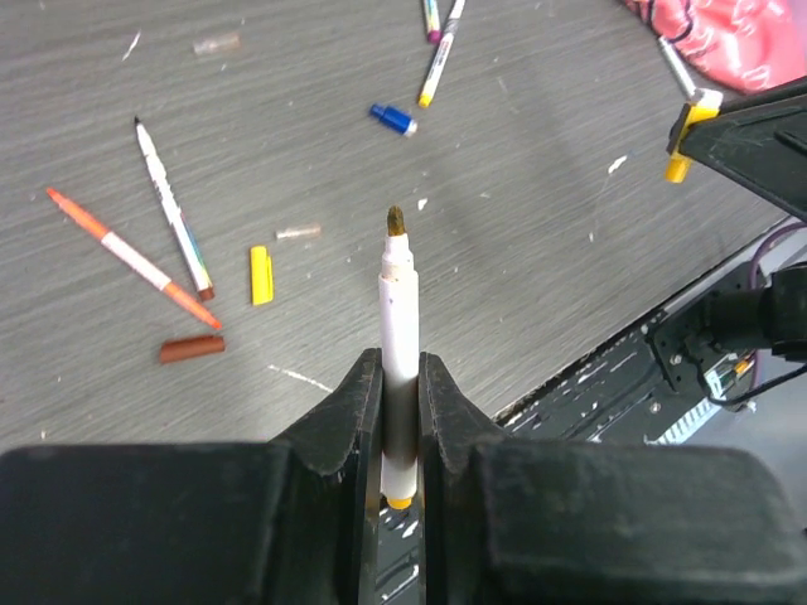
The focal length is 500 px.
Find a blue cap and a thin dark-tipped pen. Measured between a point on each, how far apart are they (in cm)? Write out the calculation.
Blue cap: at (392, 120), depth: about 40.5 cm
Thin dark-tipped pen: at (170, 208), depth: about 33.6 cm
Difference in the image plane: about 17.3 cm
Depth difference = 40.5 - 33.6 = 6.9 cm
Distance = sqrt(difference in the image plane^2 + depth difference^2) = sqrt(17.3^2 + 6.9^2) = 18.6 cm
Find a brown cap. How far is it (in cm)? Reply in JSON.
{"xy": [192, 348], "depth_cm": 33.0}
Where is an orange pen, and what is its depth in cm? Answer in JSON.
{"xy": [126, 256], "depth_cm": 32.4}
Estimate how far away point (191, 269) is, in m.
0.338
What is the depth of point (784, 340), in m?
0.432
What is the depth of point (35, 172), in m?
0.315
